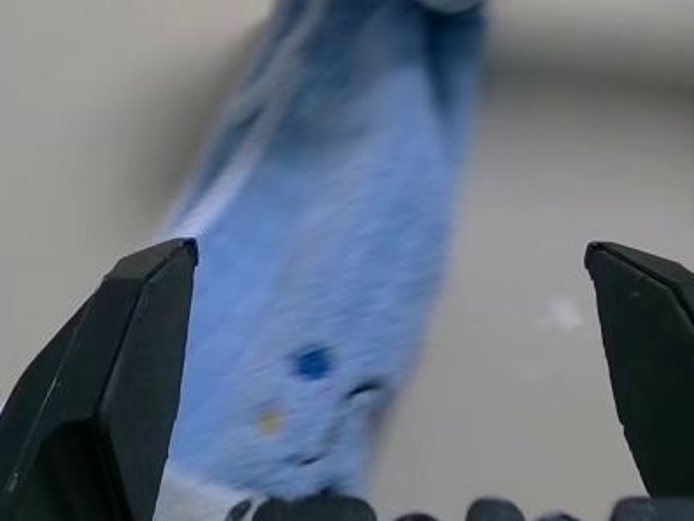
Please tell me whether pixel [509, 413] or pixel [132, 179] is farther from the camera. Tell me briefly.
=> Pixel [132, 179], I'd say.
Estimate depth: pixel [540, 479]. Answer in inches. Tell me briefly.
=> It's 8.2 in away.
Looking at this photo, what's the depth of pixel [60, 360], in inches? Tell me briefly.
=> Roughly 3.4 in from the viewpoint.
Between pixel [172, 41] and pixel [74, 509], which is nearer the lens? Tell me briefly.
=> Pixel [74, 509] is the nearer one.
